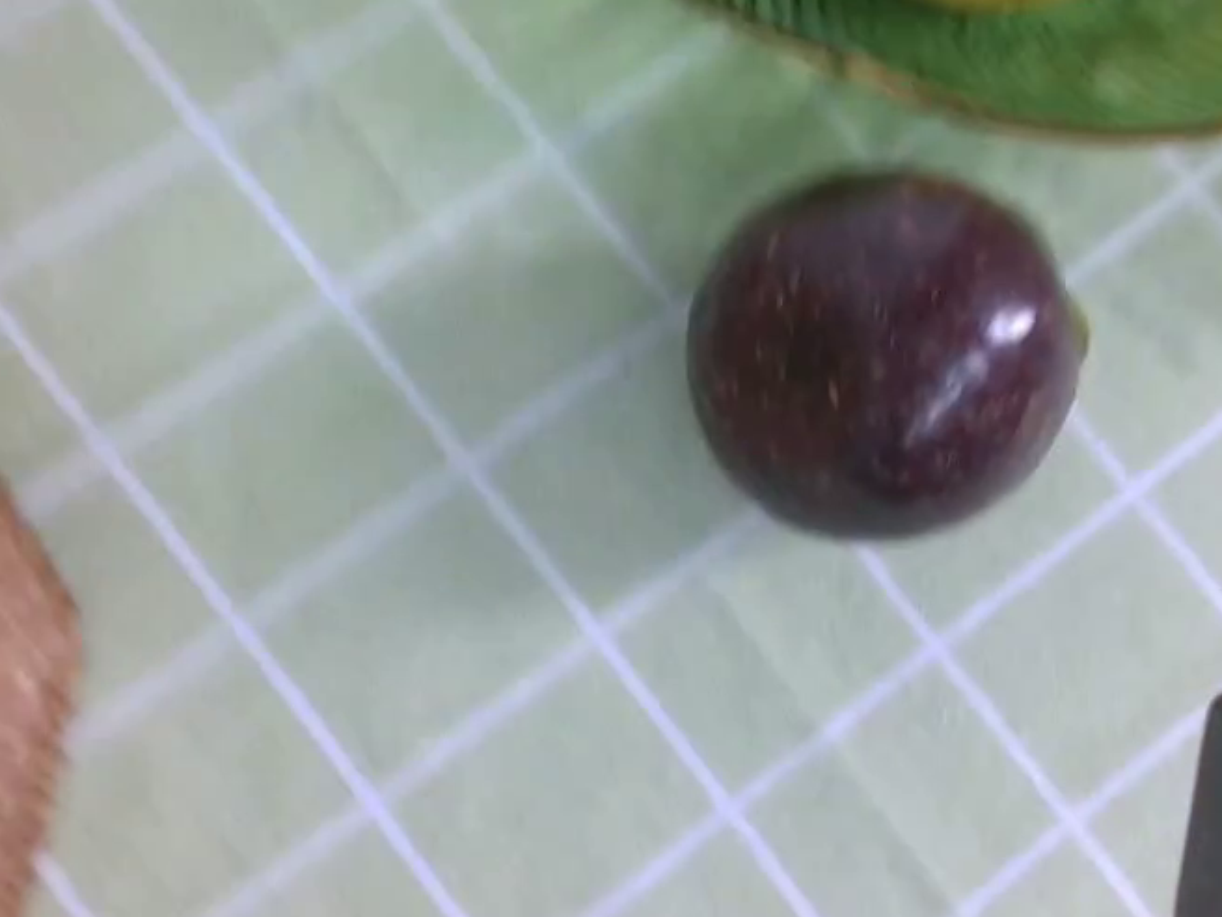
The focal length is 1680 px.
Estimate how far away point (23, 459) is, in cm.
29.2
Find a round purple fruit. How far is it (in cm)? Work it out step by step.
Position in the image: (882, 345)
Opposite edges: (706, 444), (1054, 265)
Span in pixels = sqrt((1054 - 706)^2 + (444 - 265)^2) = 391 px
Actual span ≈ 6.1 cm
Distance from the camera = focal length * actual span / span in pixels = 1680 * 6.1 / 391 = 26.2 cm
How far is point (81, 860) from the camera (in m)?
0.280
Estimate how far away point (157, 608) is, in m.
0.289
